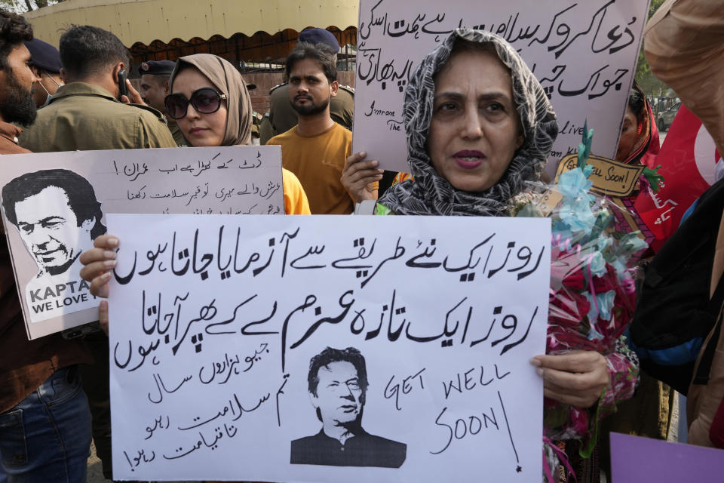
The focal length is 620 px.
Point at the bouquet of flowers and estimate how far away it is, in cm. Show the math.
Location: (584, 278)
Endpoints: (586, 129), (588, 446)
Size in the image = sqrt((588 - 586)^2 + (446 - 129)^2) = 317 px
Actual size: about 45.7 cm
Distance from the camera = focal length * actual size / size in the image = 620 * 45.7 / 317 = 89.4 cm
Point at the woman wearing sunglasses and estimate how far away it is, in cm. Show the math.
Location: (200, 124)
Endpoints: (101, 325), (239, 74)
Size in the image = sqrt((239 - 101)^2 + (325 - 74)^2) = 286 px
Actual size: about 65.6 cm
Distance from the camera = focal length * actual size / size in the image = 620 * 65.6 / 286 = 142.2 cm
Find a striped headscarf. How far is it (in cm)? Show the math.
Location: (418, 127)
Endpoints: (424, 213), (519, 56)
Size in the image = sqrt((519 - 424)^2 + (213 - 56)^2) = 184 px
Actual size: about 29.3 cm
Distance from the camera = focal length * actual size / size in the image = 620 * 29.3 / 184 = 98.7 cm
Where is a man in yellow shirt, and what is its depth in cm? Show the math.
Location: (317, 131)
Endpoints: (303, 42), (327, 213)
Size in the image = sqrt((327 - 303)^2 + (213 - 42)^2) = 173 px
Actual size: about 55.1 cm
Distance from the camera = focal length * actual size / size in the image = 620 * 55.1 / 173 = 197.5 cm
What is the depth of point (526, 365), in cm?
85.2
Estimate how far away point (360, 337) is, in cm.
87.5
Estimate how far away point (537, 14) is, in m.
1.244
